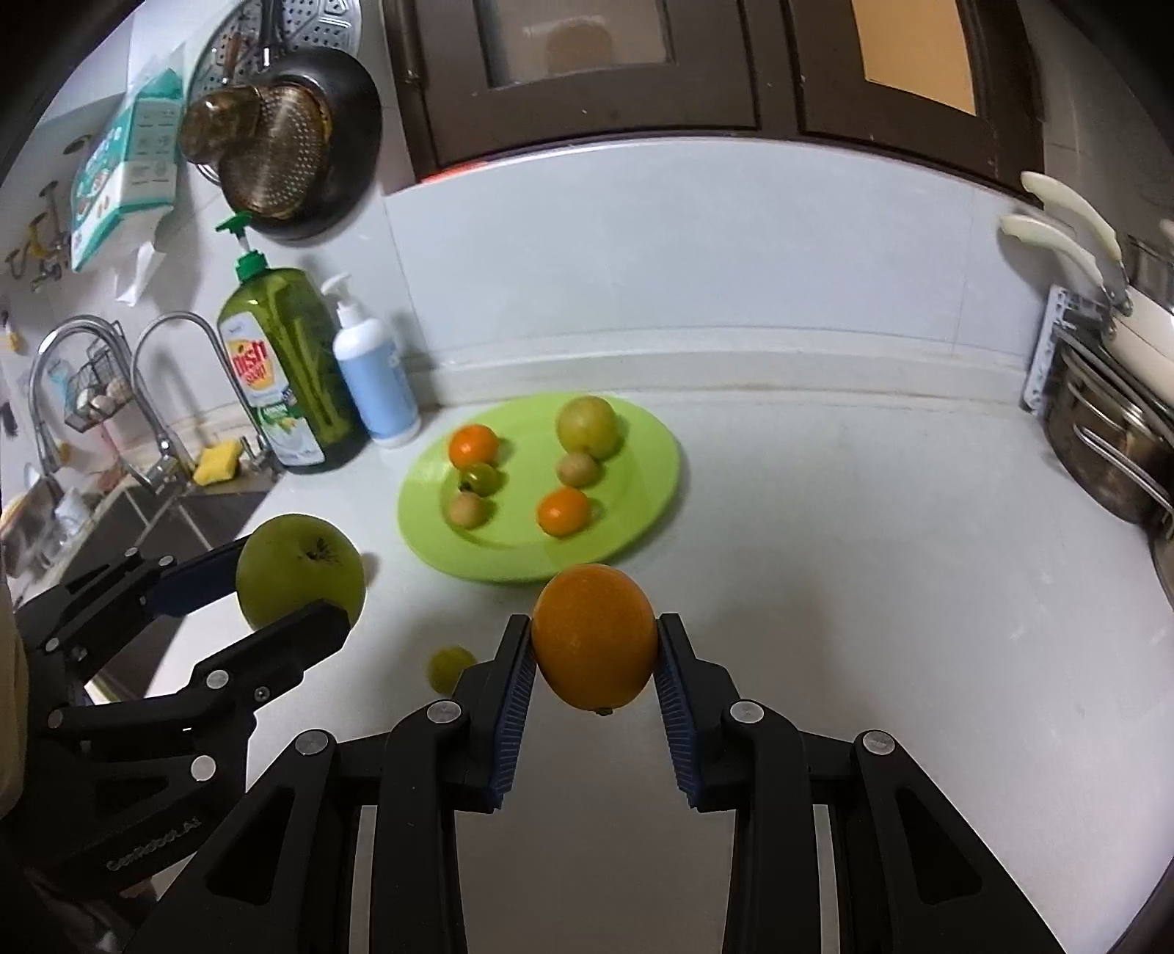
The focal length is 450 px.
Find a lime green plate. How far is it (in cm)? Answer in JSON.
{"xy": [503, 551], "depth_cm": 29.6}
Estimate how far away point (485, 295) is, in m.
0.411
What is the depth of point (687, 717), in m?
0.078
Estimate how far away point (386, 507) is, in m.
0.369
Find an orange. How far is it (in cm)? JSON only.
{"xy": [593, 624], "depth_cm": 10.2}
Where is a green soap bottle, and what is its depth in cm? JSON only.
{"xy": [275, 326], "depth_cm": 31.8}
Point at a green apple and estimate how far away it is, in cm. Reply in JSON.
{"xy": [295, 561], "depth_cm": 11.9}
